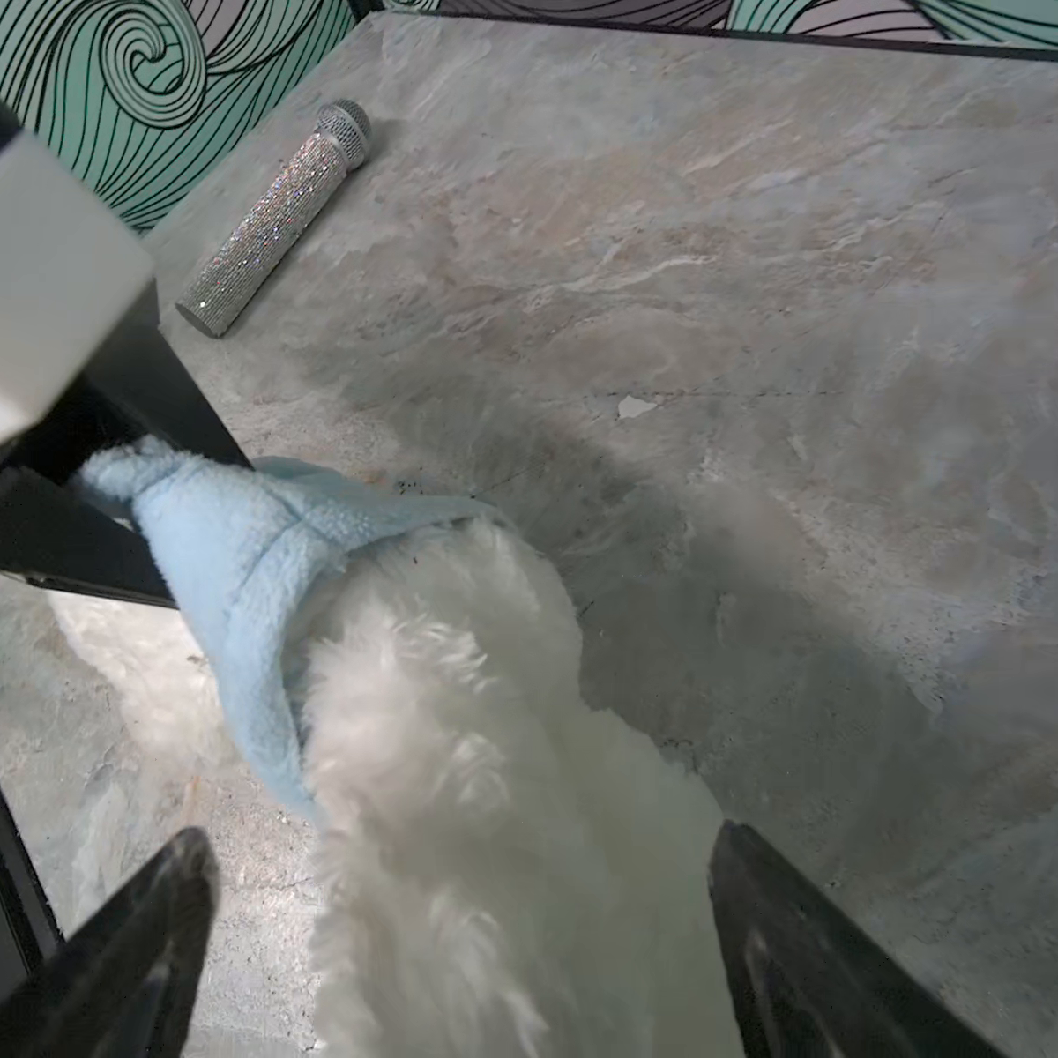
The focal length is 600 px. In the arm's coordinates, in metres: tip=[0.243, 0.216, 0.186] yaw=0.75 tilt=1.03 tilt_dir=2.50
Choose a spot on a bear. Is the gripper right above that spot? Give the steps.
Bear: pixel (449, 733)
Going straight down, the gripper lands at: (581, 883)
Gap right in the picture: about -0.004 m
Gap up in the picture: about 0.020 m
Picture right, in the arm's axes = (cos(yaw), sin(yaw)) = (cos(0.75), sin(0.75)) = (0.732, 0.682)
Picture up, in the arm's axes = (-sin(yaw), cos(yaw)) = (-0.682, 0.732)
Move = gap right * picture right + gap up * picture up = -0.004 * (0.732, 0.682) + 0.020 * (-0.682, 0.732) = (-0.017, 0.012) m
New position = tip + move = (0.243, 0.216) + (-0.017, 0.012) = (0.226, 0.228) m
Length of the move = sqrt((-0.017)^2 + 0.012^2) = 0.021 m
Lined up (within 0.02 m)? 0.021 >= 0.02, so no
